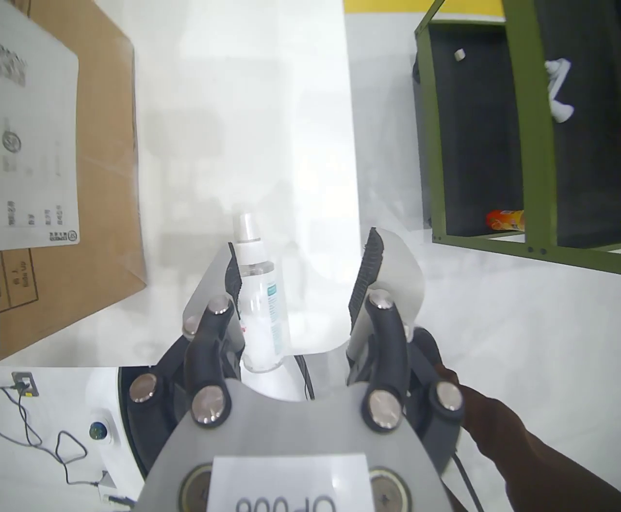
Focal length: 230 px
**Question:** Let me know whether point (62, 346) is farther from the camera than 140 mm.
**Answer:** yep

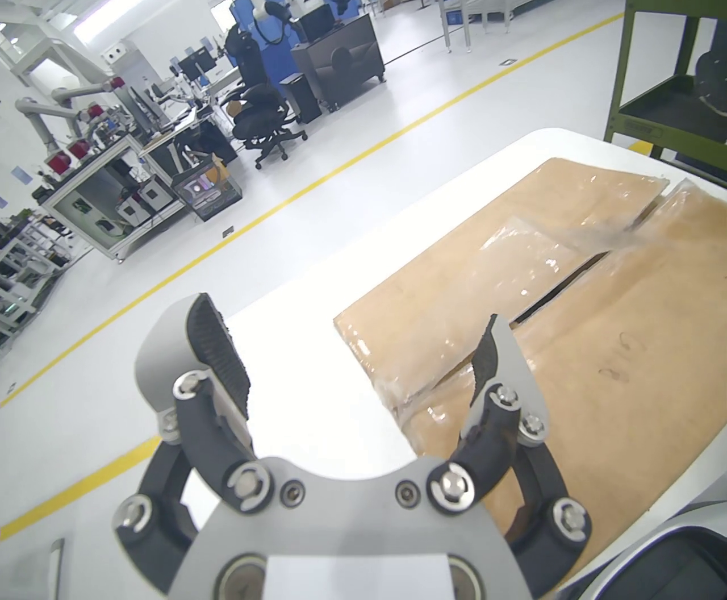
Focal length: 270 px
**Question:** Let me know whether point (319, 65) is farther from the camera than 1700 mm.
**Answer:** yep

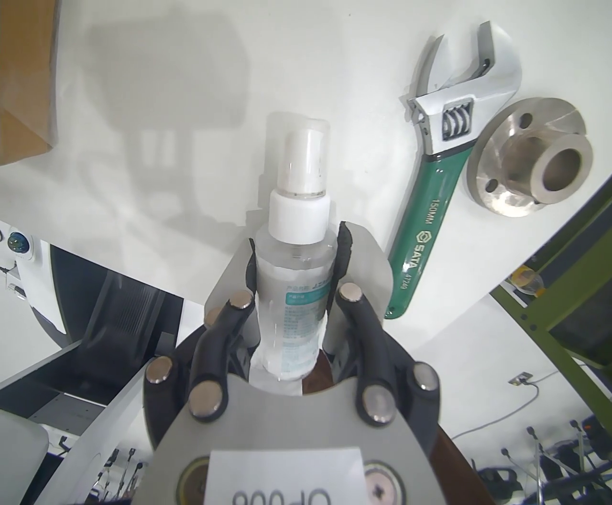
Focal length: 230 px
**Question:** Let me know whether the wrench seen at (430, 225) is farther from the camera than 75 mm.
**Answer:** yep

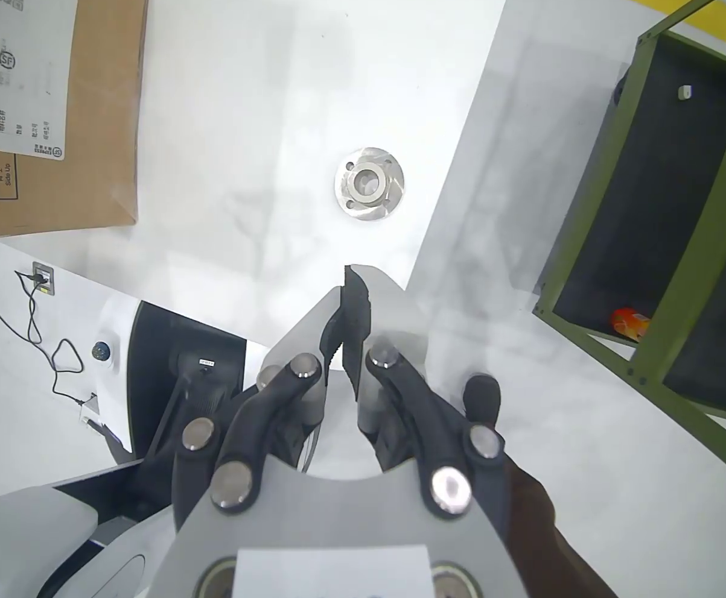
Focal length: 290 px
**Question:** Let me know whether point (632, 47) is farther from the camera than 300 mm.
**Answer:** yep

